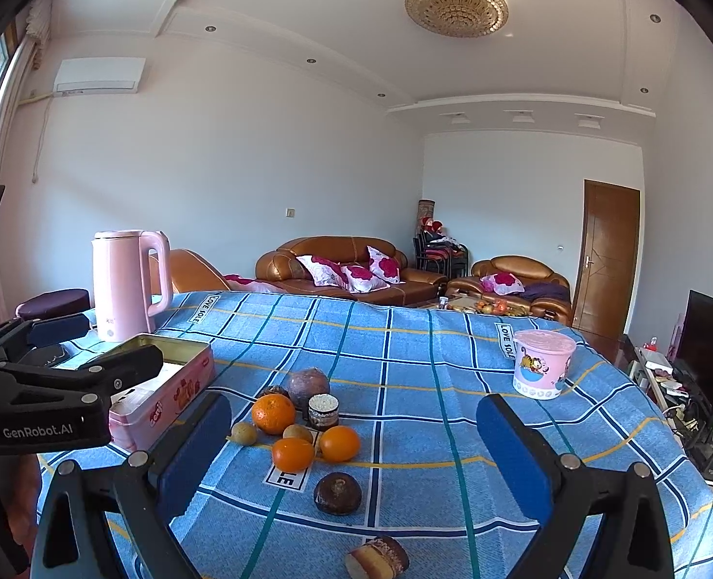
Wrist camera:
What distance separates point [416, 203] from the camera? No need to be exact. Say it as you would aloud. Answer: fifteen feet
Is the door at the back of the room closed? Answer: Yes, the door is closed.
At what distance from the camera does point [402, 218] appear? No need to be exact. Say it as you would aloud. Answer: fourteen feet
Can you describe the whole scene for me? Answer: In the foreground, black gripper jaws frame a surface covered with a blue plaid cloth, where oranges and other small items sit near an open tin, a pink kettle and a pink patterned tub. Behind it is a living room with brown leather sofas, pink-and-white cushions and a brown wooden door. An air conditioner hangs on the pale wall at the left, and a round light fixture is on the ceiling.
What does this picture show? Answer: A robot gripper reaches over a blue plaid cloth holding oranges and other small items, with a living room in the background.
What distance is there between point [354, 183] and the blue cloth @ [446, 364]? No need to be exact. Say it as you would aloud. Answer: eleven feet
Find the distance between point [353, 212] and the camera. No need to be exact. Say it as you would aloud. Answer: twelve feet
